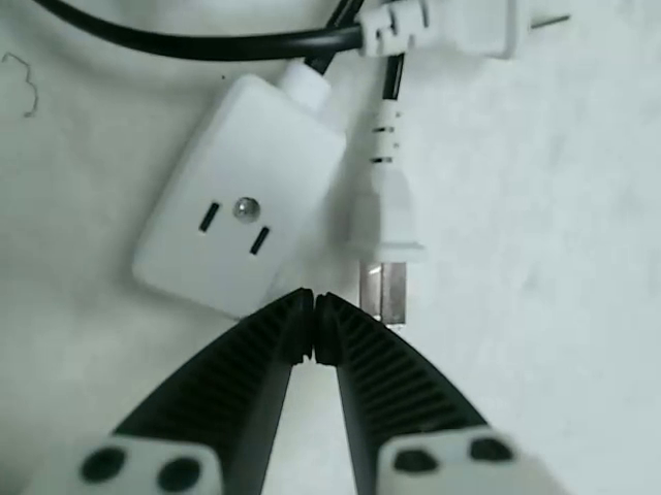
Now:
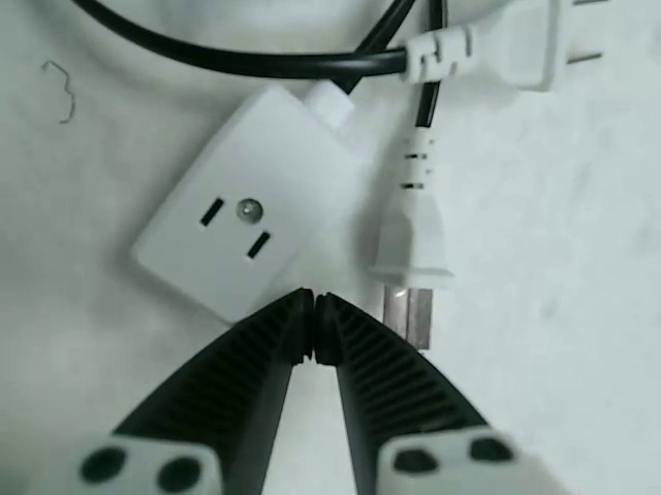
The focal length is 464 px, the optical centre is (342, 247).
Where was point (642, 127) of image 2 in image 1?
[614, 90]
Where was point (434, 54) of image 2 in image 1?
[390, 27]
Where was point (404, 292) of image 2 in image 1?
[379, 268]
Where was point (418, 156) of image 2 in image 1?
[386, 129]
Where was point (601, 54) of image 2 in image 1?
[568, 16]
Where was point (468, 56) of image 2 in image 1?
[425, 27]
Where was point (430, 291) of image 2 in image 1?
[403, 264]
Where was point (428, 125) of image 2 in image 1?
[394, 97]
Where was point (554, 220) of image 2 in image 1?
[527, 189]
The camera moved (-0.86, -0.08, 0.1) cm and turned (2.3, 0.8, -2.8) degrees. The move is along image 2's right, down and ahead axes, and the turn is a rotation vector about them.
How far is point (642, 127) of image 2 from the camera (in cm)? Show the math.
Match in image 1: (614, 90)
Lens distortion: small
With the camera's turn undone = (614, 90) rotated by (-2.3, -0.8, 2.8) degrees = (609, 125)
Shift in x = 609 − 642 = -33 px
Pixels from centre = 609 − 342 = 267 px
Depth = (focal length × move right − pixels from centre × move ahead) ÷ shift = (464 × (-0.86) − 267 × 0.1) ÷ (-33) = (-399.04 − 26.7) ÷ (-33) = -425.74 ÷ (-33) = 12.9 cm
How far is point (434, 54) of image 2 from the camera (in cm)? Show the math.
Match in image 1: (390, 27)
Lens distortion: small
With the camera's turn undone = (390, 27) rotated by (-2.3, -0.8, 2.8) degrees = (393, 52)
Shift in x = 393 − 434 = -41 px
Pixels from centre = 393 − 342 = 51 px
Depth = (focal length × move right − pixels from centre × move ahead) ÷ shift = (464 × (-0.86) − 51 × 0.1) ÷ (-41) = (-399.04 − 5.1) ÷ (-41) = -404.14 ÷ (-41) = 9.9 cm
